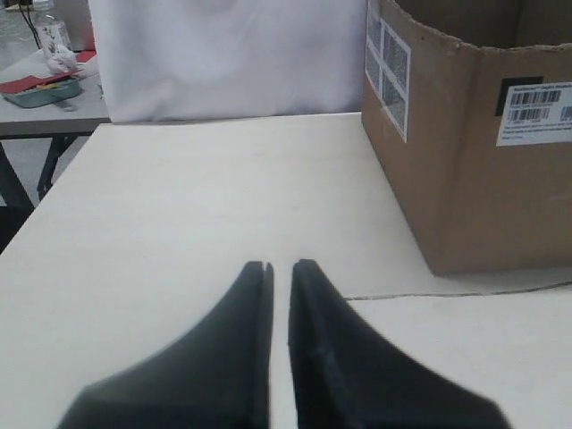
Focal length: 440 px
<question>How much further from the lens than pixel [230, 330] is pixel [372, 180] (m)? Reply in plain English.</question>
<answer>0.443 m farther.</answer>
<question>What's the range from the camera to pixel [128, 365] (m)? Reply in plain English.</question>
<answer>Close to 0.328 m.</answer>
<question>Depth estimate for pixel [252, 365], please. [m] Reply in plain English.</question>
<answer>Somewhere near 0.065 m.</answer>
